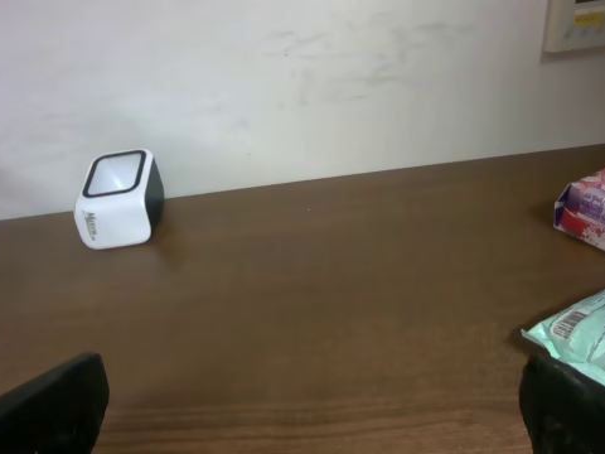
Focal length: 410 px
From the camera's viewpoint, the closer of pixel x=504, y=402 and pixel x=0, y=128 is pixel x=504, y=402.
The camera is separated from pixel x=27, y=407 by 7.1cm.
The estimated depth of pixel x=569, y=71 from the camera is 55.6cm.
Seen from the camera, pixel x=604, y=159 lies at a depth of 55.5cm.
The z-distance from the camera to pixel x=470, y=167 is 59.3cm.
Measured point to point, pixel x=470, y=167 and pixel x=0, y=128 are 68.4cm apart.
